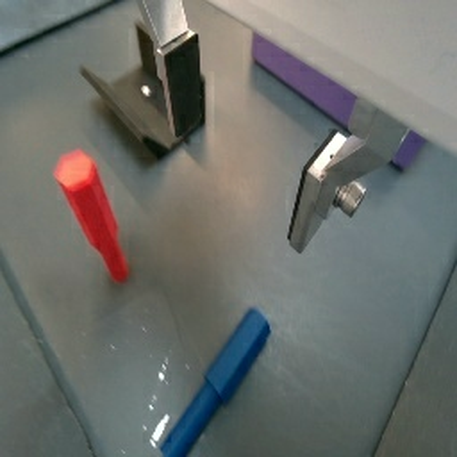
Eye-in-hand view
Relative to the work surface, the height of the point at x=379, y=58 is 19.5 centimeters.
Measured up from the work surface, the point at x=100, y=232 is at 6.1 centimeters.
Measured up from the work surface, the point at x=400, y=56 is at 19.7 centimeters.
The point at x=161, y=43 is 14.4 centimeters above the work surface.
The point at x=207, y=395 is 1.7 centimeters above the work surface.
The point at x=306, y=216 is 13.1 centimeters above the work surface.
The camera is 22.7 centimeters above the work surface.
